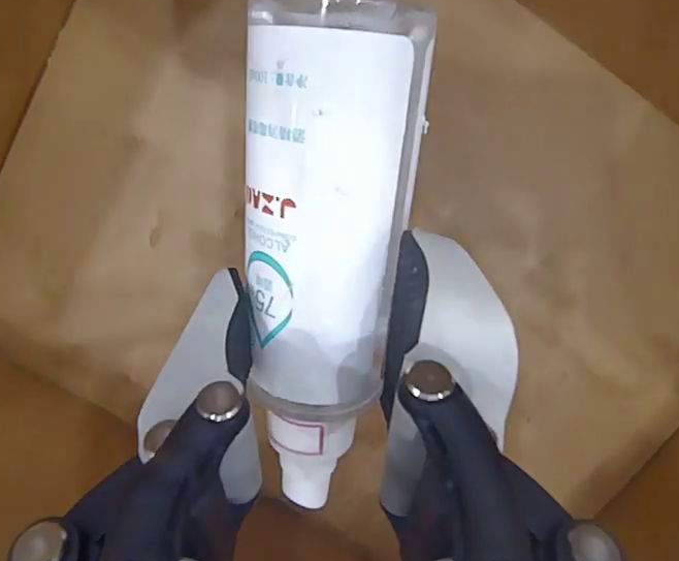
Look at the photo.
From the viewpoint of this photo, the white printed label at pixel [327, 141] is 3.6 in away.
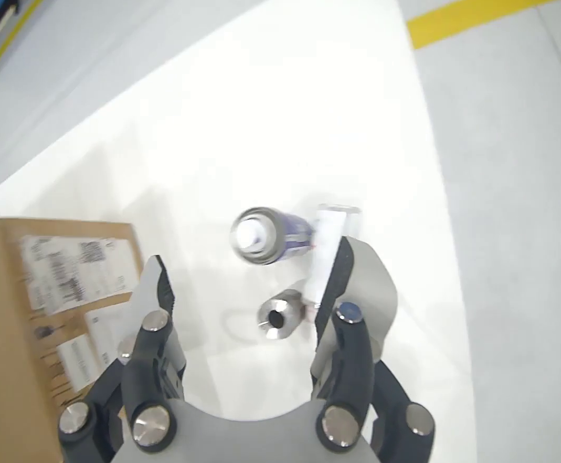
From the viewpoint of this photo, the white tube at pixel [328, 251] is 8.7 in away.
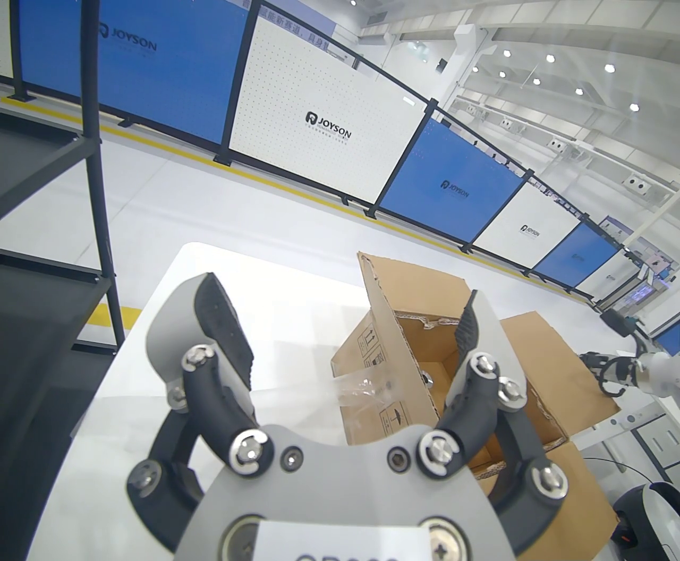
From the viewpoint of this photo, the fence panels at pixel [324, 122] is 80.7 in away.
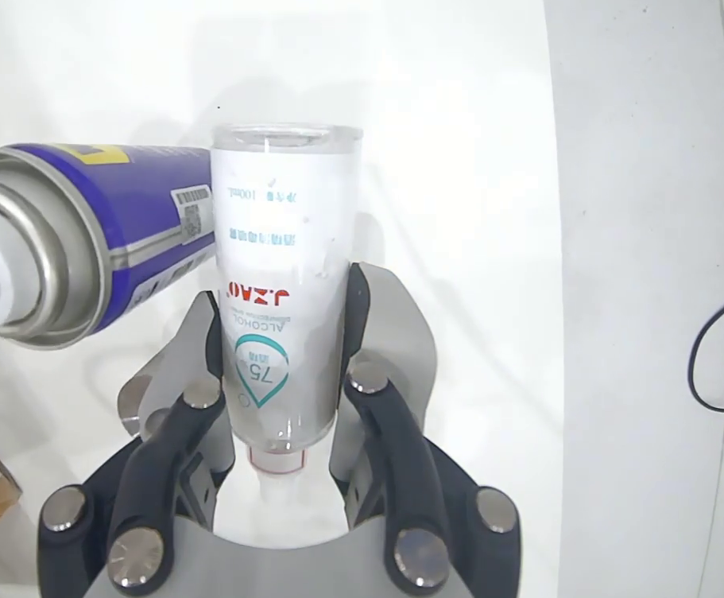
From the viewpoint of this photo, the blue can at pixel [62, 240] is 2.6 in away.
